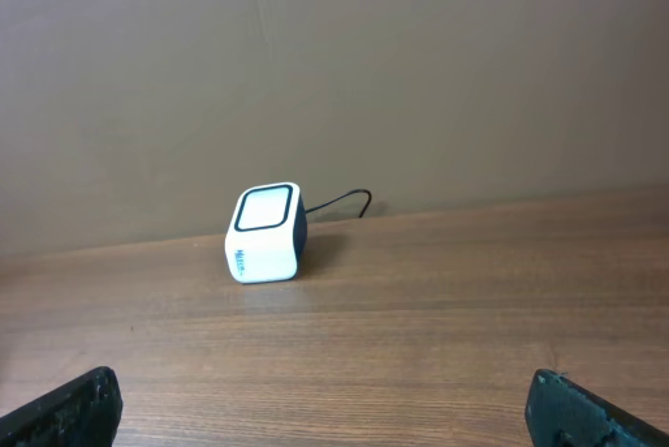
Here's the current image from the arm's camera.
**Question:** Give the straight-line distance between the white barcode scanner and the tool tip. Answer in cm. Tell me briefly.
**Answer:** About 43.6 centimetres from the white barcode scanner.

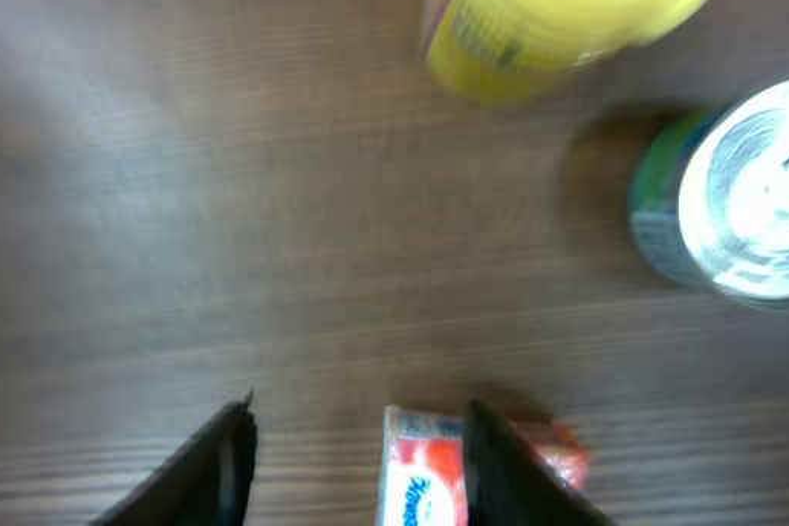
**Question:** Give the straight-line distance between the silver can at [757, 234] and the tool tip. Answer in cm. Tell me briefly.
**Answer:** About 15.2 centimetres from the silver can.

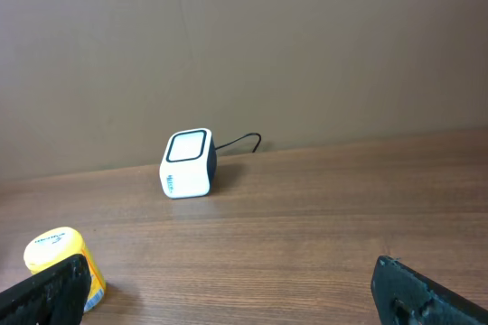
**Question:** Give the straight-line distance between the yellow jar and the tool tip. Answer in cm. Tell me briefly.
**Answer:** About 30.5 centimetres from the yellow jar.

